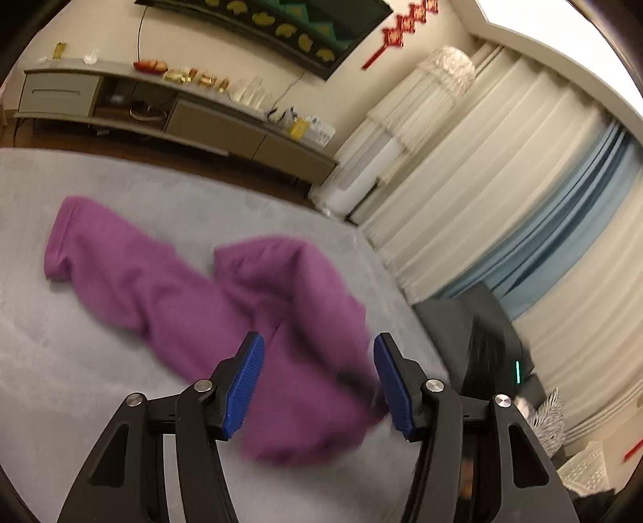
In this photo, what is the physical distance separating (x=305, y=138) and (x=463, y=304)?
1425mm

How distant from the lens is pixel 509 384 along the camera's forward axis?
0.115m

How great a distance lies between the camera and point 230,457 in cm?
17.5

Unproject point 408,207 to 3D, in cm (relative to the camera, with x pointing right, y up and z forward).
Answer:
(64.8, 46.6, 164.0)

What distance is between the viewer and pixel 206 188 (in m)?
0.413

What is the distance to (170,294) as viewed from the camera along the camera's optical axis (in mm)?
232

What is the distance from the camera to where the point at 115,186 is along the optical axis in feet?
0.884

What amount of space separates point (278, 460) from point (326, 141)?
176.0 cm

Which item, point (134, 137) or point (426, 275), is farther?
point (426, 275)

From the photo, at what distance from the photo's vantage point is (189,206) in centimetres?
35.6

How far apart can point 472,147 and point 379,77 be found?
0.806 metres

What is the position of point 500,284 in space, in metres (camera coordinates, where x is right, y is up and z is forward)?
(1.163, -0.073, 1.269)

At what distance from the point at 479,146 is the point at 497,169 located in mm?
197

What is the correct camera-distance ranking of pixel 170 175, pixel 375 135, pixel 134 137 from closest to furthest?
pixel 170 175
pixel 134 137
pixel 375 135

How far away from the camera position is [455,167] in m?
1.352

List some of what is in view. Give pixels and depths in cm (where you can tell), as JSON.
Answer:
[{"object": "grey marble-patterned table", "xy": [52, 381]}, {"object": "purple garment", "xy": [209, 305], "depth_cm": 25.9}, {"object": "low TV cabinet", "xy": [181, 116], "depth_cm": 88.6}]

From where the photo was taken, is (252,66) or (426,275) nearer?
(252,66)

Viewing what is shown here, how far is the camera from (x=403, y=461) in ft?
0.913
